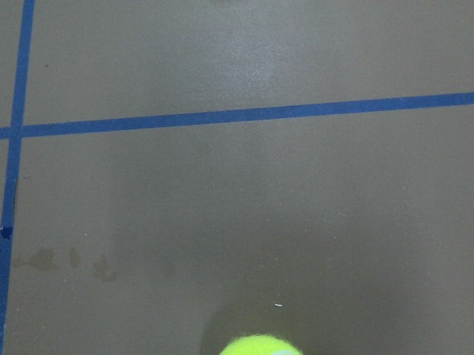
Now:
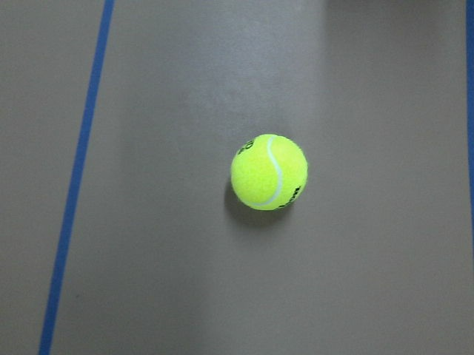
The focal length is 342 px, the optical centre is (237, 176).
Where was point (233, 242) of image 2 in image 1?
out of view
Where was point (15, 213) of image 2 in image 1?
out of view
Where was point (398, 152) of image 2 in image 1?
out of view
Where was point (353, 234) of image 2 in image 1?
out of view
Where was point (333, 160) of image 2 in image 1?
out of view
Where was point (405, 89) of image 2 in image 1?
out of view
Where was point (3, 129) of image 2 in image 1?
out of view
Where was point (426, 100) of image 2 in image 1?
out of view
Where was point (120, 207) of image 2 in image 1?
out of view
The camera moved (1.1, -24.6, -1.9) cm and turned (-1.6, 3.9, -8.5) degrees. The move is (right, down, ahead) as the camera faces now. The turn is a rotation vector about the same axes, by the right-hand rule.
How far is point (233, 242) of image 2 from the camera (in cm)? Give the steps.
Match in image 1: out of view, so can't triangulate
Depth ≈ 31.6 cm
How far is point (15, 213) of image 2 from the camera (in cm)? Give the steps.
Match in image 1: out of view, so can't triangulate
Depth ≈ 30.7 cm
